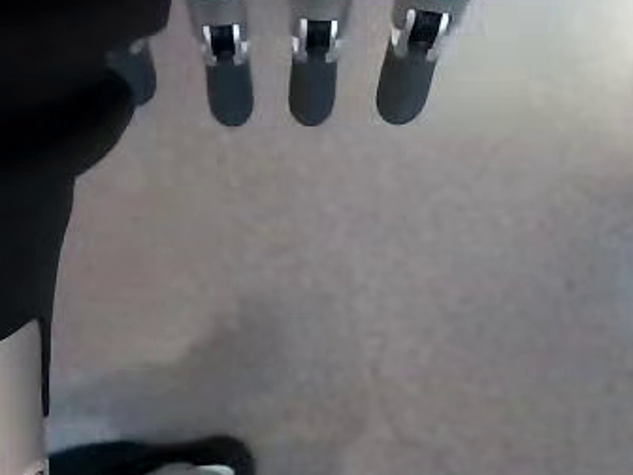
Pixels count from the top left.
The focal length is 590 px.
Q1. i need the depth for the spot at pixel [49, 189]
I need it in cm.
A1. 7.2 cm

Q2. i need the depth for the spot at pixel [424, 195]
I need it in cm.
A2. 64.0 cm

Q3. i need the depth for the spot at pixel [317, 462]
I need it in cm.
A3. 54.8 cm

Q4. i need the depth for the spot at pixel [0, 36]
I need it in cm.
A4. 5.8 cm

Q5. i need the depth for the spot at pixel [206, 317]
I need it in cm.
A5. 56.2 cm

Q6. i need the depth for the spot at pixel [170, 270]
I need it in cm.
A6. 56.8 cm

